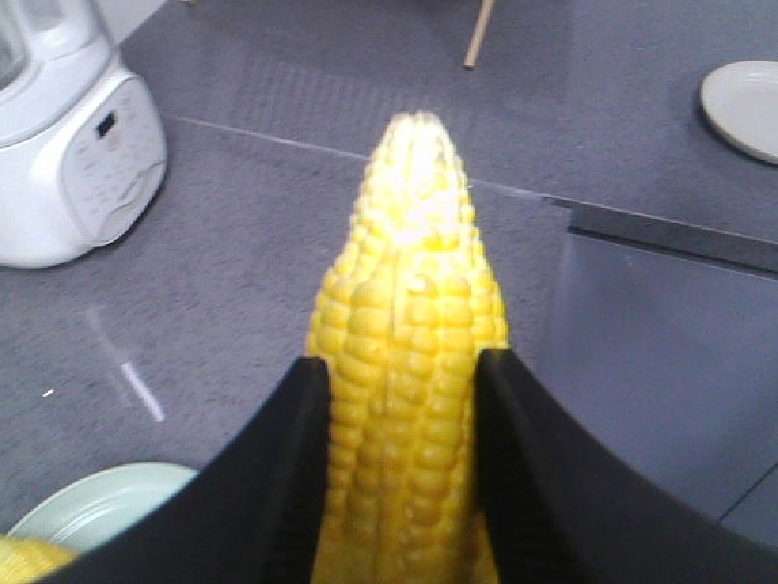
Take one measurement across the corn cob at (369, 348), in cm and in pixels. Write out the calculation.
Real size ≈ 3.1 cm
Edges: (307, 348), (484, 348)
Size in pixels = 484 - 307 = 177 px
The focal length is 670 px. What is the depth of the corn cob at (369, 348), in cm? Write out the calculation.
Distance from the camera = focal length × real size / size in pixels = 670 × 3.1 / 177 = 11.7 cm
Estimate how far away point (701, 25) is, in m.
0.97
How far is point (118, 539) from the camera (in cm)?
7.1
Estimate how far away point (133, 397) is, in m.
0.57
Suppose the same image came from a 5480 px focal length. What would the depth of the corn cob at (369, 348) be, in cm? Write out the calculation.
Distance from the camera = focal length × real size / size in pixels = 5480 × 3.1 / 177 = 96.0 cm
